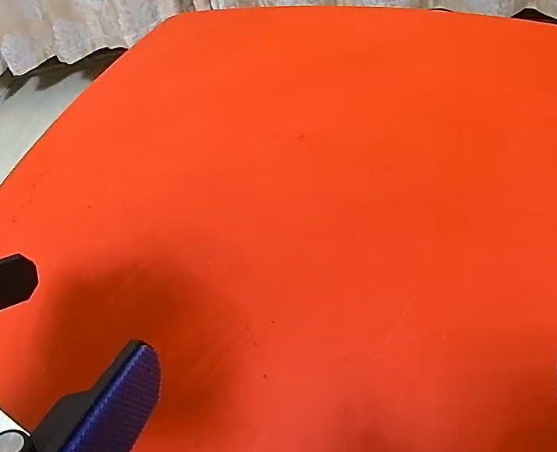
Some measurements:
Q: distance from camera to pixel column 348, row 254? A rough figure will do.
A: That's 299 millimetres.
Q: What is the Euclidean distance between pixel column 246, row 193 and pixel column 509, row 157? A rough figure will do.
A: Around 196 millimetres.
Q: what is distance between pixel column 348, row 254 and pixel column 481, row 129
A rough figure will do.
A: Close to 153 millimetres.
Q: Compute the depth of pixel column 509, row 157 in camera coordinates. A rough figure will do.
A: Roughly 319 millimetres from the viewpoint.
